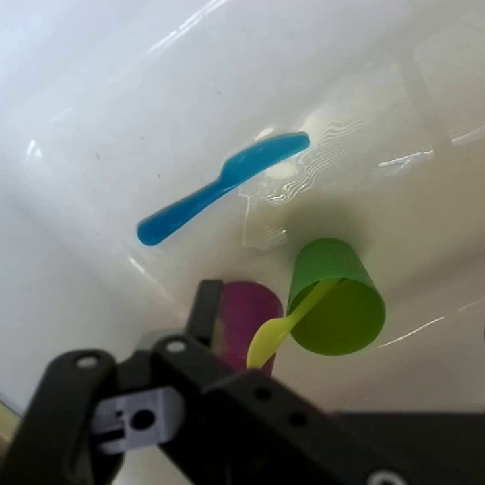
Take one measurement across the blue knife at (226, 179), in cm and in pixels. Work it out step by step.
Physical size: about 16.9 cm
Opposite edges: (137, 237), (301, 132)
Apparent size = sqrt((301 - 137)^2 + (237 - 132)^2) = 195 px
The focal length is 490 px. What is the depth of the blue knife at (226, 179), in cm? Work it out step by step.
Depth = focal length * physical size / apparent size = 490 * 16.9 / 195 = 42.5 cm
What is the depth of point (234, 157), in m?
0.41
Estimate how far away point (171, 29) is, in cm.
35.8
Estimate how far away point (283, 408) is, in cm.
8.7
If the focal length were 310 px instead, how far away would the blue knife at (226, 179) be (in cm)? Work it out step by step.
Depth = focal length * physical size / apparent size = 310 * 16.9 / 195 = 26.9 cm
